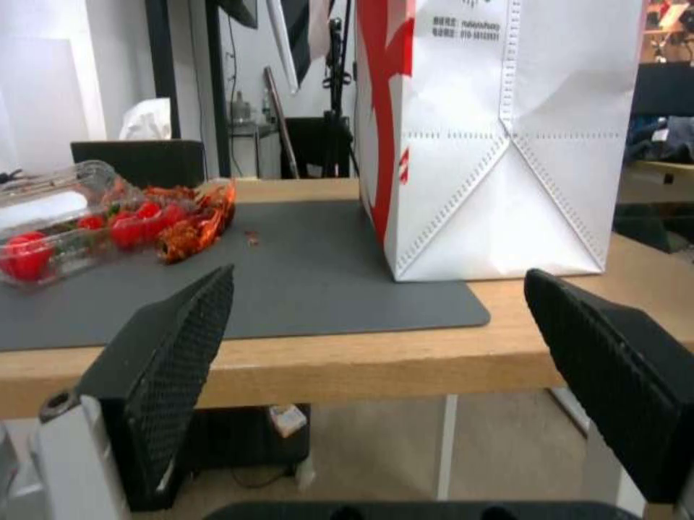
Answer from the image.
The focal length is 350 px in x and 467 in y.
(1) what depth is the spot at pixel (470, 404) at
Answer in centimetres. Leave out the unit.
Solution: 145.2
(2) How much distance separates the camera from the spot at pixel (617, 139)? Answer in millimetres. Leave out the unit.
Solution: 284
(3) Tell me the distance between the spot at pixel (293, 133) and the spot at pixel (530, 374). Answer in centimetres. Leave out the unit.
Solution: 280.7
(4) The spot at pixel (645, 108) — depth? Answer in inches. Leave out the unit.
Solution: 44.4
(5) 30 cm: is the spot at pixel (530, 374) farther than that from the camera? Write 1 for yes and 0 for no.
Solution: 0
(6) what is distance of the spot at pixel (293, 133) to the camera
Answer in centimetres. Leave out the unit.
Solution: 284.0
